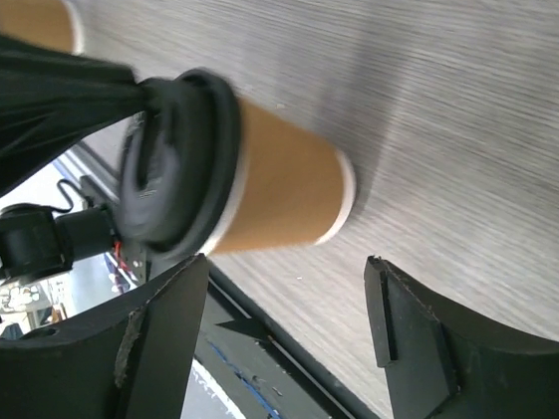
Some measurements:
Input: Roughly how much farther back than the spot at pixel (x=347, y=11) is the spot at pixel (x=56, y=221)?
Options: 9.8 centimetres | 16.5 centimetres | 5.9 centimetres | 27.7 centimetres
Output: 27.7 centimetres
Input: Is distance camera to the spot at pixel (x=45, y=409) smaller than 10 centimetres?
Options: No | Yes
Output: Yes
Input: Can you tell how far the spot at pixel (x=150, y=359) is from the camera?
Options: 9.4 centimetres | 17.6 centimetres
Output: 9.4 centimetres
Input: distance camera the spot at pixel (x=89, y=141)
Options: 101.1 centimetres | 16.1 centimetres | 29.7 centimetres | 54.8 centimetres
Output: 54.8 centimetres
Input: Identify whichever of the spot at pixel (x=26, y=292) and the spot at pixel (x=80, y=220) lies farther from the camera.
Options: the spot at pixel (x=26, y=292) | the spot at pixel (x=80, y=220)
Output: the spot at pixel (x=26, y=292)
Input: So how far is the spot at pixel (x=56, y=221) from the spot at pixel (x=80, y=220)?
Options: 0.7 centimetres | 2.6 centimetres | 1.4 centimetres | 5.1 centimetres
Output: 2.6 centimetres
Input: The spot at pixel (x=26, y=292) is how far from the spot at pixel (x=347, y=11)?
Options: 92.6 centimetres | 48.3 centimetres | 25.2 centimetres
Output: 92.6 centimetres
